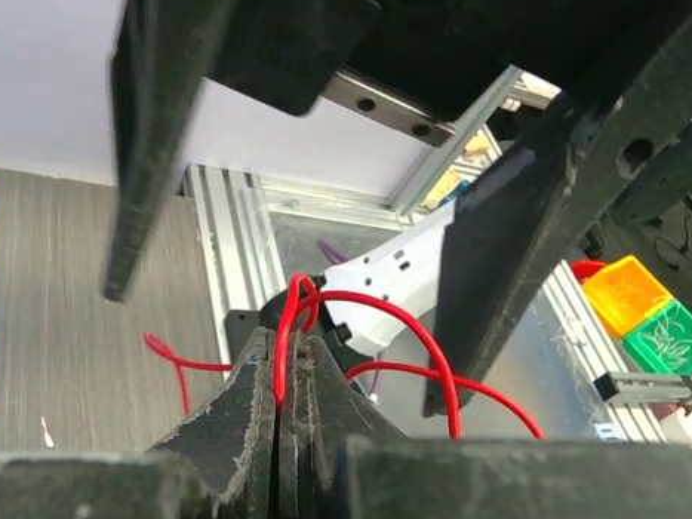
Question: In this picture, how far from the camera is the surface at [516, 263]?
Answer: ~16.3 centimetres

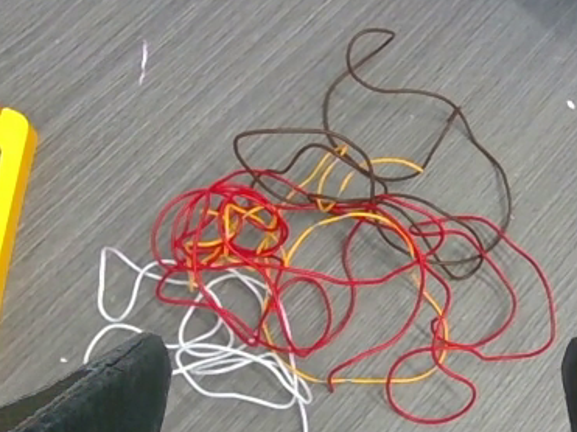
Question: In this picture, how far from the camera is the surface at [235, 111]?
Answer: ~37.3 centimetres

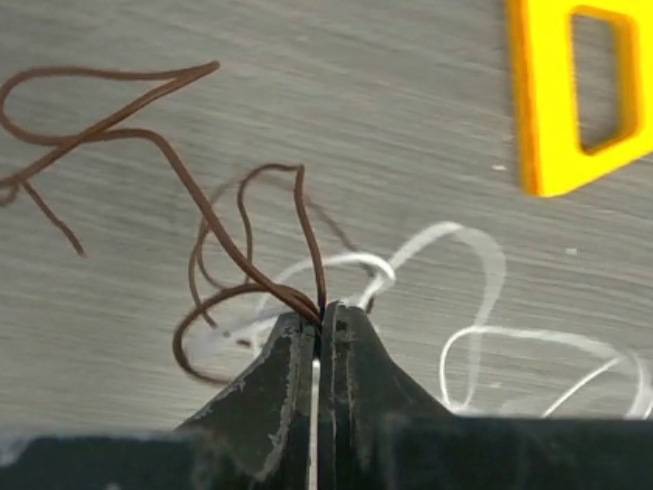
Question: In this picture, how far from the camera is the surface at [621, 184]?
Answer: ~31.9 centimetres

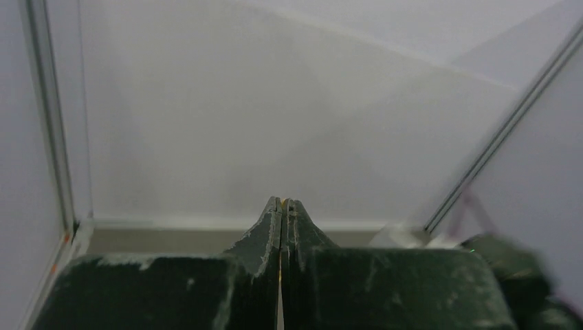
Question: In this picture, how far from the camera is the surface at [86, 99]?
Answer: ~59.1 centimetres

